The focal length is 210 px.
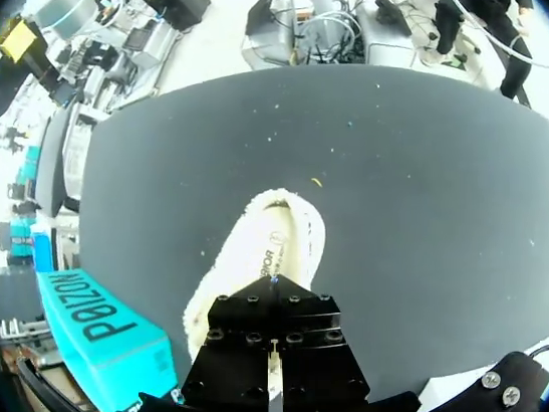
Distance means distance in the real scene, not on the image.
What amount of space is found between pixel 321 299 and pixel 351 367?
0.116 feet

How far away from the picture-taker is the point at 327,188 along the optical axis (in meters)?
0.210

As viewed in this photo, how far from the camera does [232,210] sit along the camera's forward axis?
9.50 inches

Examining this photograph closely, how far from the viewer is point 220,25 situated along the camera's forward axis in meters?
1.232

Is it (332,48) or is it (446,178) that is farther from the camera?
(332,48)

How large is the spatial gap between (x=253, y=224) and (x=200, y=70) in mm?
1520

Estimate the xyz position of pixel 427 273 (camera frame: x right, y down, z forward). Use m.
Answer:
(0.157, 0.070, 0.170)

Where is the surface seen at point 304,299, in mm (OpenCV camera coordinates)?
(13, 41, 86)

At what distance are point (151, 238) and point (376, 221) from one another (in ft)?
1.006

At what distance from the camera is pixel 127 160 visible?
32.2cm

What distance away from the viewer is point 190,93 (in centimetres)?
28.2

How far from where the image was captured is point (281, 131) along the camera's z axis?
229mm

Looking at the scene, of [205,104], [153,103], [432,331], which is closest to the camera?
[432,331]

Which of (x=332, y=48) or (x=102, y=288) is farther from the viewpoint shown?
(x=332, y=48)

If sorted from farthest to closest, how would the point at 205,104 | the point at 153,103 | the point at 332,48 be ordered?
1. the point at 332,48
2. the point at 153,103
3. the point at 205,104

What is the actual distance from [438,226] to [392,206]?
2.25 inches

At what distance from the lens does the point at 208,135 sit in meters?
0.261

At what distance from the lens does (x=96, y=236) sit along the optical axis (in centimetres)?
35.4

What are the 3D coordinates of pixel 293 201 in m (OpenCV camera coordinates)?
(0.015, -0.003, 0.166)

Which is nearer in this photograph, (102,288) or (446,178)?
(446,178)

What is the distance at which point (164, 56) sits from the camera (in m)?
1.299

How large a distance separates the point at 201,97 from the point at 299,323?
0.309 metres

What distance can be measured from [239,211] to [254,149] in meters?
0.073
